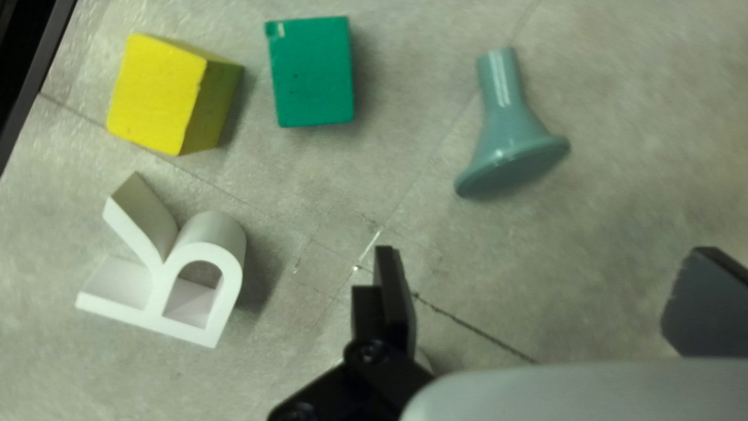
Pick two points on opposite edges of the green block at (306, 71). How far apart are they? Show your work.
Real size ≈ 3.2 cm
Endpoints: (271, 75), (352, 68)
Apparent size = √((352 - 271)² + (75 - 68)²) = 81 px
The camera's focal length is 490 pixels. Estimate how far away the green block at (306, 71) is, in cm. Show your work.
Depth = focal length · real size / apparent size = 490 · 3.2 / 81 = 19.4 cm
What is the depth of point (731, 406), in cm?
7.3
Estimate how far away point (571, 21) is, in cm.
23.1
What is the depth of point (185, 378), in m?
0.284
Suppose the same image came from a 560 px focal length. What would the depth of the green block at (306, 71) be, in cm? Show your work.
Depth = focal length · real size / apparent size = 560 · 3.2 / 81 = 22.1 cm
